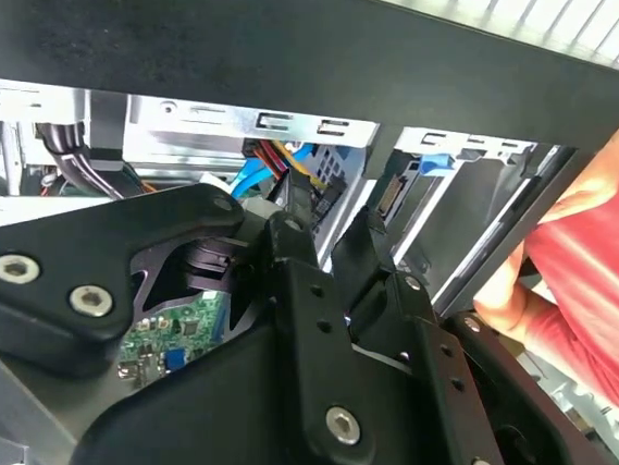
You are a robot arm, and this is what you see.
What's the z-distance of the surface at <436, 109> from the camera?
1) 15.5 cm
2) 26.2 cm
1) 15.5 cm
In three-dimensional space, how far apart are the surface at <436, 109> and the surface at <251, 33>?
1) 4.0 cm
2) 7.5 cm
2) 7.5 cm
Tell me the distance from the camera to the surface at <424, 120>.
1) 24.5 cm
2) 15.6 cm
2) 15.6 cm
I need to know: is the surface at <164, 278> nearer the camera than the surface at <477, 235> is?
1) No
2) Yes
2) Yes
